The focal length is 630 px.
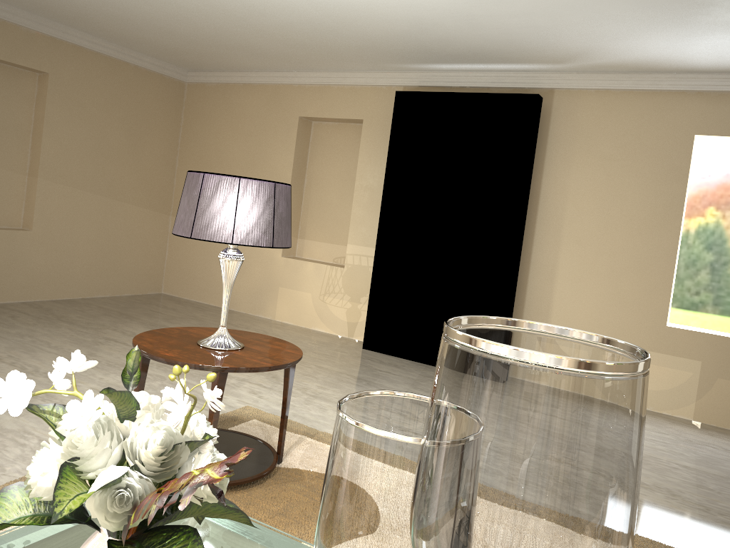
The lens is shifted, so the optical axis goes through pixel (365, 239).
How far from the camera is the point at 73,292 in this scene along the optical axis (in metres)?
5.79

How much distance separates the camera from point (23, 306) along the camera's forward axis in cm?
519

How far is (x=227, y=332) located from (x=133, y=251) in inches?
164

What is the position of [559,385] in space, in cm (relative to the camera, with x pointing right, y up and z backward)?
(19, -14, -62)

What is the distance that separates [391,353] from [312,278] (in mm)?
1138

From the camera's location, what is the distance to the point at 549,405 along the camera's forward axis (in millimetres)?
625

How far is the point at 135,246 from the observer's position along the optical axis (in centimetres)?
634

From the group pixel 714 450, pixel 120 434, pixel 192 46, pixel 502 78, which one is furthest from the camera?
pixel 192 46

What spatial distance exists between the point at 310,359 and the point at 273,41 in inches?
97.7

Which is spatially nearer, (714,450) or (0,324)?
(714,450)

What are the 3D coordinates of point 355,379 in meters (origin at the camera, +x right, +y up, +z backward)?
(-0.06, -0.94, -4.24)

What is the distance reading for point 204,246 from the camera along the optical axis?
647 cm

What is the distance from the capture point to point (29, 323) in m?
4.64

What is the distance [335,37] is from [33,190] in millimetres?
2900

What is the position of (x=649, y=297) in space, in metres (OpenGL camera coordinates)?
(2.01, -0.40, -4.46)

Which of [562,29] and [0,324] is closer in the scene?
[562,29]

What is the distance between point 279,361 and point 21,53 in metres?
4.10

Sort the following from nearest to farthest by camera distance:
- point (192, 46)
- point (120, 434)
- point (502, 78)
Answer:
point (120, 434) → point (502, 78) → point (192, 46)

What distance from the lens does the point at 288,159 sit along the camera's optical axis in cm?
599

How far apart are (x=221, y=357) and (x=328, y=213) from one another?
372 cm

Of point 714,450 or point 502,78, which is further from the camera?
point 502,78

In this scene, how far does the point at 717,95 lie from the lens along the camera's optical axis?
4.29 metres

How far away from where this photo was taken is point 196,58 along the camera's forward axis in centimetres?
598
